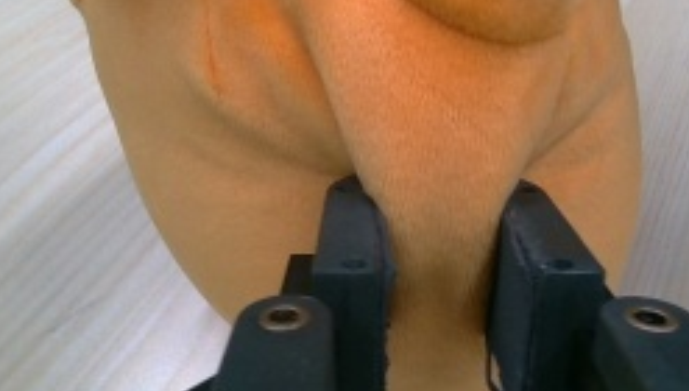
Camera distance of the surface at (29,344)?
(1) 0.19 meters
(2) 0.04 meters
(3) 0.09 meters
=> (1)
The surface at (218,157) from the surface at (523,29), distance?
(1) 0.23 meters
(2) 0.06 meters
(3) 0.03 meters
(4) 0.12 meters
=> (2)
How much is the distance from the surface at (12,32) to the surface at (168,54)?
(1) 0.17 meters
(2) 0.12 meters
(3) 0.25 meters
=> (3)
What's the camera depth reading for the surface at (218,157)?
(1) 0.19 meters
(2) 0.30 meters
(3) 0.12 meters
=> (3)
What's the camera depth reading for the surface at (589,68)?
(1) 0.05 meters
(2) 0.20 meters
(3) 0.41 meters
(4) 0.10 meters
=> (4)
How far does the camera sit from the surface at (523,29)?
(1) 0.16 meters
(2) 0.56 meters
(3) 0.08 meters
(4) 0.30 meters
=> (3)
Does the surface at (168,347) sit beyond the 0.4 meters mark from the camera?
(1) Yes
(2) No
=> (2)
